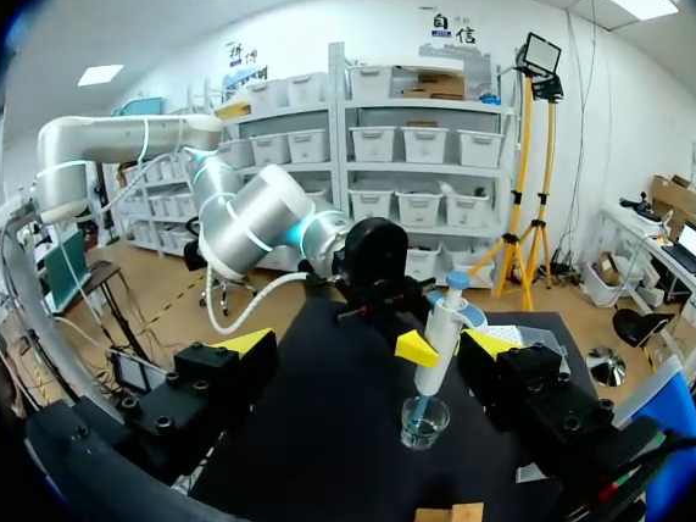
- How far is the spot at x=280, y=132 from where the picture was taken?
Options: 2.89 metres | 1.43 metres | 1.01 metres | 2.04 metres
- 2.04 metres
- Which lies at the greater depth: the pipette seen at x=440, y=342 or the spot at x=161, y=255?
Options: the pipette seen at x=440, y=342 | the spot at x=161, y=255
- the spot at x=161, y=255
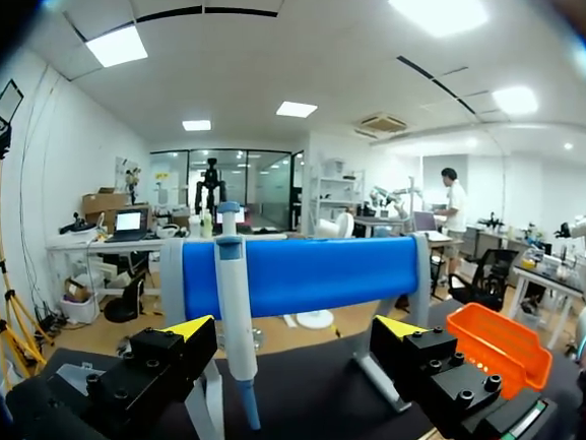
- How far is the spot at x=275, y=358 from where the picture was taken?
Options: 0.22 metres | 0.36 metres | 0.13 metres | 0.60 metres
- 0.36 metres
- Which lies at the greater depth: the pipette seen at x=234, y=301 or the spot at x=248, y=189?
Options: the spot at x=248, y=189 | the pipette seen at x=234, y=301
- the spot at x=248, y=189
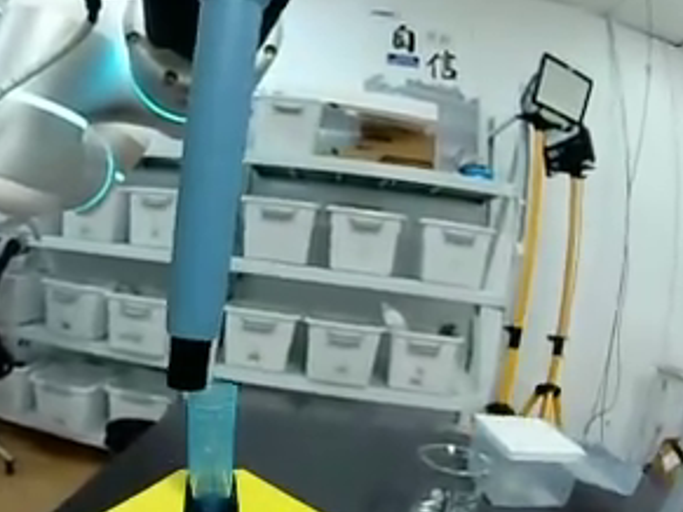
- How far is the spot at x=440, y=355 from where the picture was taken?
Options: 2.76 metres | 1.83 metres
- 1.83 metres
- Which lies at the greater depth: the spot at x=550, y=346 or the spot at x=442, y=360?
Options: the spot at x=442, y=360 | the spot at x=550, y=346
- the spot at x=550, y=346
